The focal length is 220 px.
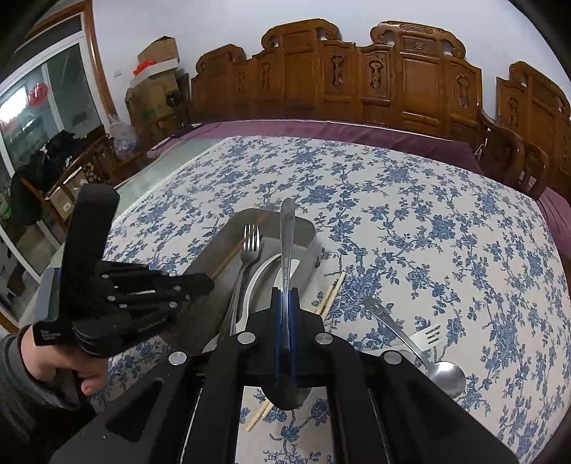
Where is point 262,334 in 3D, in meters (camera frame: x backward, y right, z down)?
(-0.086, -0.009, 0.039)

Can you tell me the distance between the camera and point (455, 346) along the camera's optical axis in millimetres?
173

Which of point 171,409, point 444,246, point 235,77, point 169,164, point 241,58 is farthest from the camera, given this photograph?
point 235,77

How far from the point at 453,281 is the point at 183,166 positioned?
74.6 centimetres

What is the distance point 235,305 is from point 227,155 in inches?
20.00

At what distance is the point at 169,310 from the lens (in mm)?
144

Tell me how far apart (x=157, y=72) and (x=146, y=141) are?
64.5 centimetres

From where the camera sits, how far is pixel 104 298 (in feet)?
0.383

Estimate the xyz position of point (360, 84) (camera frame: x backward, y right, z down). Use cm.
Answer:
(-91.2, 41.4, -84.2)

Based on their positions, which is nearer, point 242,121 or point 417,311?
point 417,311

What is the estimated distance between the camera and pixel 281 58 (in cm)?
103.0

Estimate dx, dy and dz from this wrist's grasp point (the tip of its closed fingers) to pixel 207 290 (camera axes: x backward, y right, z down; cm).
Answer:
(-8.7, -8.1, 1.5)

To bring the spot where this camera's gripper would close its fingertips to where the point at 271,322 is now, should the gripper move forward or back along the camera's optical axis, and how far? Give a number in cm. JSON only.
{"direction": "back", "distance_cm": 3.7}

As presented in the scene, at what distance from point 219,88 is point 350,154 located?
1.454 meters

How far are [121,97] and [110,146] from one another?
59.1cm

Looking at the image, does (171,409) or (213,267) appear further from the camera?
(213,267)

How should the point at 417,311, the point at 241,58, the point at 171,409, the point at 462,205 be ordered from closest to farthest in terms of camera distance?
the point at 171,409 < the point at 417,311 < the point at 462,205 < the point at 241,58

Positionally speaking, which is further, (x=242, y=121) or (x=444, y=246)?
(x=242, y=121)

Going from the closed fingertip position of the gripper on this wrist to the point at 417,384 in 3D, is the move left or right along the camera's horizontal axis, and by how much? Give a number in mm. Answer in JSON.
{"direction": "right", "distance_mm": 42}

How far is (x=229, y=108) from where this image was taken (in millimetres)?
1419

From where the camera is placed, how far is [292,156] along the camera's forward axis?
0.540 metres

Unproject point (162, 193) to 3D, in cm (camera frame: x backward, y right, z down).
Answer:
(-51.8, -32.6, -12.7)

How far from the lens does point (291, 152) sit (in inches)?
21.87

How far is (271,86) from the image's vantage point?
1172 millimetres

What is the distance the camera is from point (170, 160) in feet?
2.381

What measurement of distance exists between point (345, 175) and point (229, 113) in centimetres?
141.3

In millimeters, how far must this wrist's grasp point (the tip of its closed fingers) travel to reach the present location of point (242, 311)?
141
